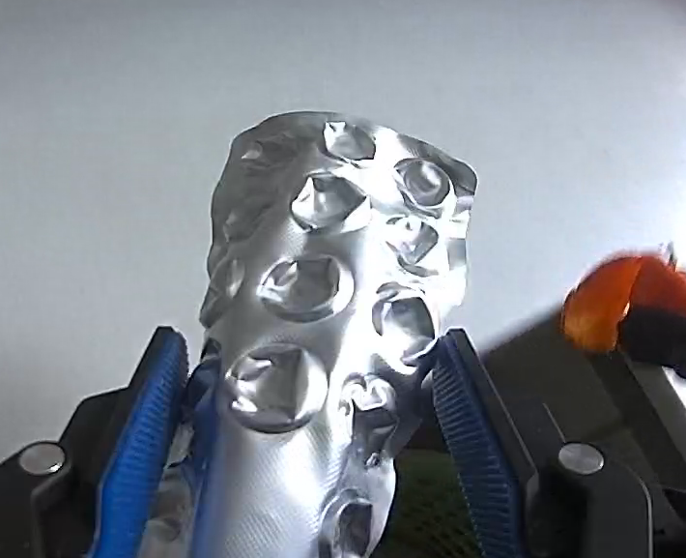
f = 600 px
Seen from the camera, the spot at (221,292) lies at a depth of 4.9 inches.
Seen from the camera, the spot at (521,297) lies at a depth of 10.2 inches.
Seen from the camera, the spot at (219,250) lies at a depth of 5.2 inches.
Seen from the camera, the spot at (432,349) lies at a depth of 4.5 inches.
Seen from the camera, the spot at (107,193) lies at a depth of 9.7 inches.
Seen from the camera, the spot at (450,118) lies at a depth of 12.0 inches.
